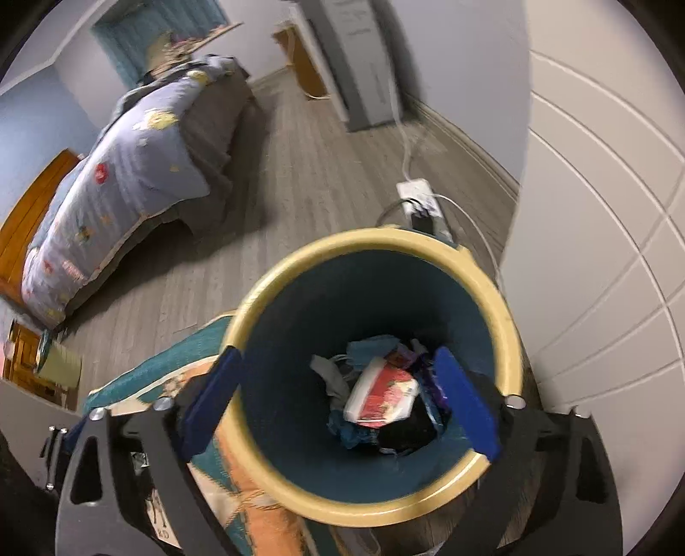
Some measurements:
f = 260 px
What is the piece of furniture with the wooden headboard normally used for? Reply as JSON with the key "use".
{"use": "sleeping or resting"}
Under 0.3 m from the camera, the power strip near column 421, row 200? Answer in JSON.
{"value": false}
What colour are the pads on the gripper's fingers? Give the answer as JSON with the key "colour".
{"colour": "blue"}
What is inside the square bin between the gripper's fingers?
The bin is round; it holds crumpled trash.
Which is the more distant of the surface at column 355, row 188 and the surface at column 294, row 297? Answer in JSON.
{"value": "surface at column 355, row 188"}
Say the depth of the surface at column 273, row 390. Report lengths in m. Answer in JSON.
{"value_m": 0.269}
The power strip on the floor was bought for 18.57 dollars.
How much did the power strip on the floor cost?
The power strip cost 18.57 dollars.
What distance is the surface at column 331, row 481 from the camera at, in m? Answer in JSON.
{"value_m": 0.190}
